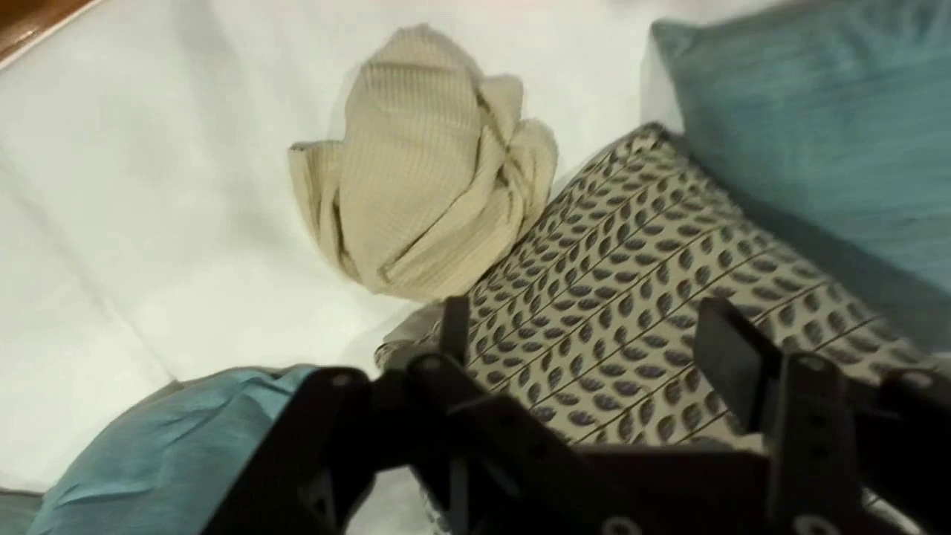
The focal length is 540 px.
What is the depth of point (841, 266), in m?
0.481
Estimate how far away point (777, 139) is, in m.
0.485
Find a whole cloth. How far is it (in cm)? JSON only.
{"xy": [415, 179], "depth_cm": 58.2}
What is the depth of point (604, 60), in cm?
57.5
